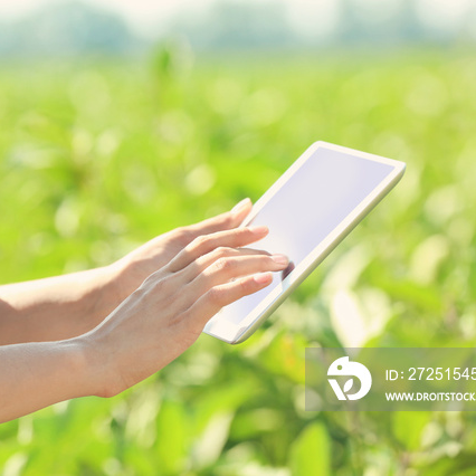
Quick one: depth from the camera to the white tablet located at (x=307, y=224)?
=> 46 in
